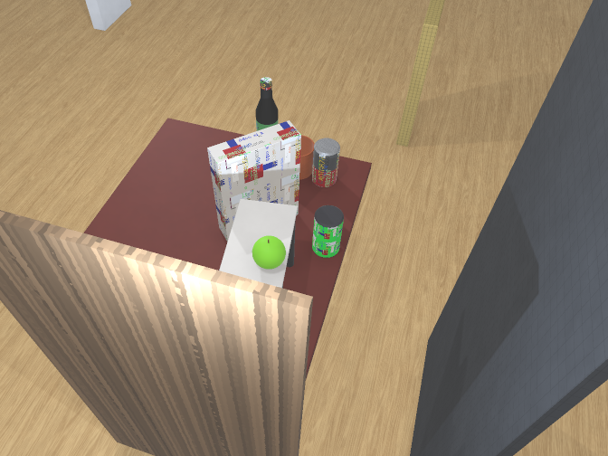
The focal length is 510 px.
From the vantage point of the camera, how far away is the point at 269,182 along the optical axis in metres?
1.154

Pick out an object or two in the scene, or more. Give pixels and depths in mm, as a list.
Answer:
- can (325, 162): 1289 mm
- box (255, 170): 1103 mm

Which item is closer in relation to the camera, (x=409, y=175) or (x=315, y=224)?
(x=315, y=224)

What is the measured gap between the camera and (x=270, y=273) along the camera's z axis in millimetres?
962

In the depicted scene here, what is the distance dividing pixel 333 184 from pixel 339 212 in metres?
0.230

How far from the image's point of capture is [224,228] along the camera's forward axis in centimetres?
120.6

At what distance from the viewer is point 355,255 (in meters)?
2.323

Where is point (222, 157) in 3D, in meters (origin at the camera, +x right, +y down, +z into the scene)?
(-0.169, -0.144, 1.041)

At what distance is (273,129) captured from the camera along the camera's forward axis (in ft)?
3.614

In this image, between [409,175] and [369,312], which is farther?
[409,175]

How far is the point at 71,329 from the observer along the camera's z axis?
1.033 m

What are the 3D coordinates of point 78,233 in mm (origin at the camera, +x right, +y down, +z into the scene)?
(-339, 9, 752)

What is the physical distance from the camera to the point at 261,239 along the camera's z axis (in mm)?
946

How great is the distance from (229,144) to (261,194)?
155 millimetres

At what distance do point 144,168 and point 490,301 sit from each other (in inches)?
37.43

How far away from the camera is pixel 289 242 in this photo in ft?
3.314

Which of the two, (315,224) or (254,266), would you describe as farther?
(315,224)

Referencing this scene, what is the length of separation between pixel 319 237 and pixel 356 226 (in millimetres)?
1285
